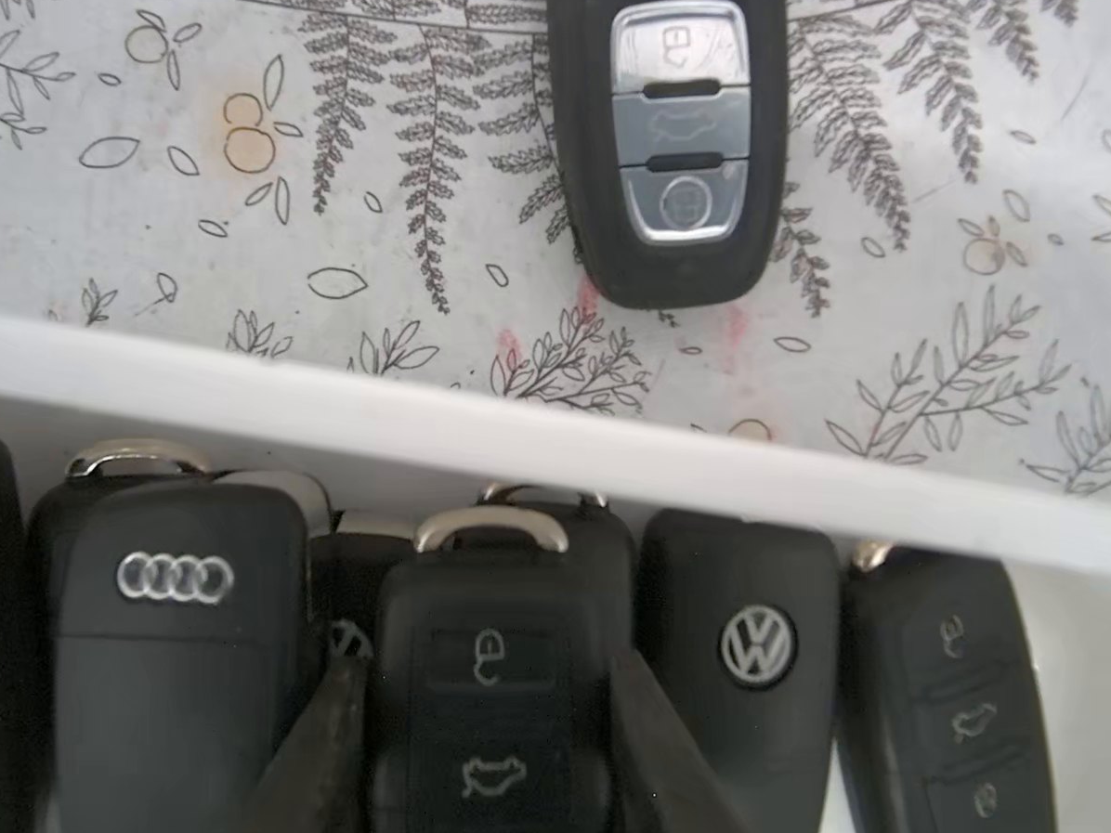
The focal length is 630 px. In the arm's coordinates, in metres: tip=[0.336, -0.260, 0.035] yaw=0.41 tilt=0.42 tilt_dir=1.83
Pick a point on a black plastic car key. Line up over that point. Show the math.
Black plastic car key: pixel (490, 690)
Spot straight below the gripper: (476, 680)
Error right in the image ≈ 0.000 m
Error up in the image ≈ 0.008 m
Image right, in the arm's axes = (cos(yaw), sin(yaw)) = (cos(0.41), sin(0.41)) = (0.917, 0.399)
Image up, in the arm's axes = (-sin(yaw), cos(yaw)) = (-0.399, 0.917)
Move = error right × image right + error up × image up = 0.000 × (0.917, 0.399) + 0.008 × (-0.399, 0.917) = (-0.003, 0.007) m
New position = tip + move = (0.336, -0.260) + (-0.003, 0.007) = (0.333, -0.253) m
Distance to move = √((-0.003)² + 0.007²) = 0.008 m
Lined up before the move (within 0.02 m)? 0.008 < 0.02, so yes
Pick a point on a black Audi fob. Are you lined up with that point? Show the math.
Black Audi fob: pixel (675, 94)
Spot straight below the gripper: (476, 680)
Error right in the image ≈ 0.033 m
Error up in the image ≈ 0.085 m
Image right, in the arm's axes = (cos(yaw), sin(yaw)) = (cos(0.41), sin(0.41)) = (0.917, 0.399)
Image up, in the arm's axes = (-sin(yaw), cos(yaw)) = (-0.399, 0.917)
Move = error right × image right + error up × image up = 0.033 × (0.917, 0.399) + 0.085 × (-0.399, 0.917) = (-0.004, 0.091) m
New position = tip + move = (0.336, -0.260) + (-0.004, 0.091) = (0.332, -0.169) m
Distance to move = √((-0.004)² + 0.091²) = 0.091 m
Lined up (within 0.02 m)? 0.091 ≥ 0.02, so no
